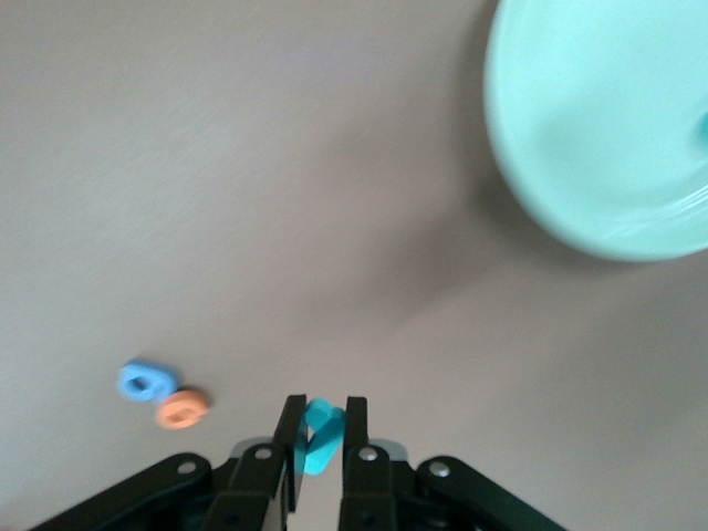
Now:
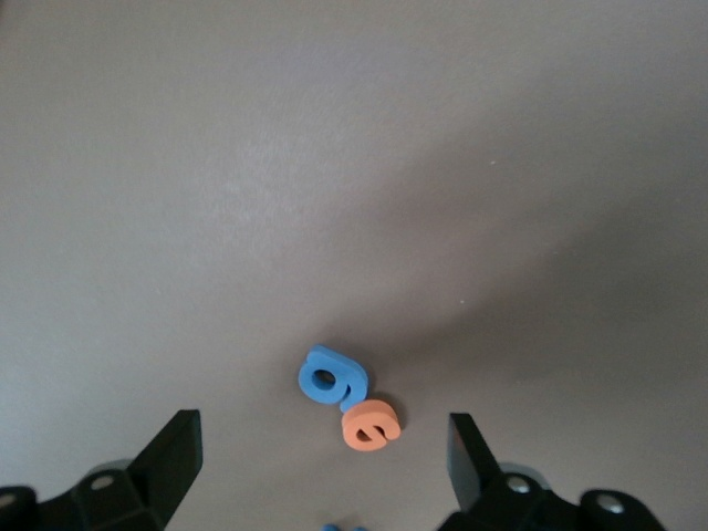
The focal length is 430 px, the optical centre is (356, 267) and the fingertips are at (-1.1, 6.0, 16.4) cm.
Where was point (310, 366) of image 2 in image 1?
[124, 378]
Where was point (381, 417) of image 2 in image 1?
[189, 402]
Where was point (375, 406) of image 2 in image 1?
[183, 395]
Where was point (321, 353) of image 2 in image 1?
[132, 367]
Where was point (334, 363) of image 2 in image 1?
[146, 372]
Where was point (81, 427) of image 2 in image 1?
out of view
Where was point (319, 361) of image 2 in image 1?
[131, 373]
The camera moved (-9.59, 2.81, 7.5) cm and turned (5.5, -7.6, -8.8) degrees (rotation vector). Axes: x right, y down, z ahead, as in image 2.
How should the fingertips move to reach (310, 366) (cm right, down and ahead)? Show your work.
Same point in image 1: (124, 378)
Lens distortion: small
Corrected for the turn = (124, 378) rotated by (-5.5, 7.6, 8.8) degrees = (172, 383)
Parallax in x = 172 − 310 = -138 px
Pixels from centre = 172 − 356 = -184 px
Depth = (focal length × move right − pixels from centre × move ahead) / parallax = (430 × (-9.59) − (-184) × 7.5) / (-138) = (-4123.7 − (-1380)) / (-138) = -2743.7 / (-138) = 19.9 cm
Right of the camera = (x − centre x) × depth / focal length = (310 − 356) × 19.9 / 430 = -2.1 cm
Down from the camera = (y − centre y) × depth / focal length = (366 − 267) × 19.9 / 430 = 4.6 cm
From the fingertips = (right, down, depth) − fingertips = (-2.1, 4.6, 19.9) − (-1.1, 6.0, 16.4) = (-1.0, -1.4, 3.5) cm
Between the fingers? no
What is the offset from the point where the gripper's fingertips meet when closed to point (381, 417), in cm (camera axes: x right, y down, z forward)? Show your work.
Same point in image 1: (189, 402)
Lens distortion: small
Corrected for the turn = (189, 402) rotated by (-5.5, 7.6, 8.8) degrees = (226, 419)
Parallax in x = 226 − 381 = -155 px
Pixels from centre = 226 − 356 = -130 px
Depth = (focal length × move right − pixels from centre × move ahead) / parallax = (430 × (-9.59) − (-130) × 7.5) / (-155) = (-4123.7 − (-975)) / (-155) = -3148.7 / (-155) = 20.3 cm
Right of the camera = (x − centre x) × depth / focal length = (381 − 356) × 20.3 / 430 = 1.2 cm
Down from the camera = (y − centre y) × depth / focal length = (417 − 267) × 20.3 / 430 = 7.1 cm
From the fingertips = (right, down, depth) − fingertips = (1.2, 7.1, 20.3) − (-1.1, 6.0, 16.4) = (2.3, 1.1, 3.9) cm
Between the fingers? no
